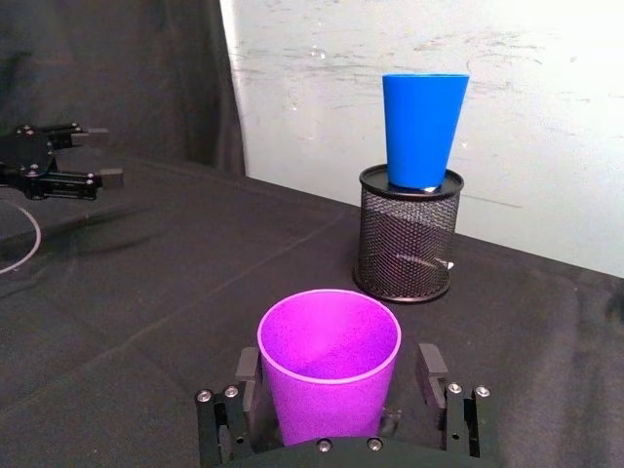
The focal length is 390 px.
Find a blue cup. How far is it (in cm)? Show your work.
Position in the image: (421, 102)
Edges: (425, 74), (425, 187)
Size in the image = 187 - 74 = 113 px
True size ~ 8.3 cm
Distance = focal length * true size / size in the image = 390 * 8.3 / 113 = 28.6 cm
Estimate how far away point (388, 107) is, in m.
0.287
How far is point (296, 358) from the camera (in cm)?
20.7
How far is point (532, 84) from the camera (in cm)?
56.9
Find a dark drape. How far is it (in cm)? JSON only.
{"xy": [135, 68], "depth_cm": 81.5}
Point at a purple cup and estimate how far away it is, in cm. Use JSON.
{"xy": [328, 341], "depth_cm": 21.1}
